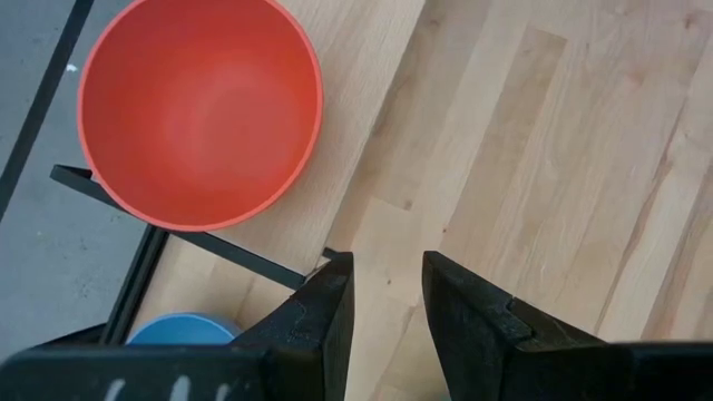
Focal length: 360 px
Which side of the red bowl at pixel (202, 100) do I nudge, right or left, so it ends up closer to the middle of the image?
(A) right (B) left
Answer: B
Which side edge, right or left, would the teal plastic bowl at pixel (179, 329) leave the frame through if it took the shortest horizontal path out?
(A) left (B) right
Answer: A
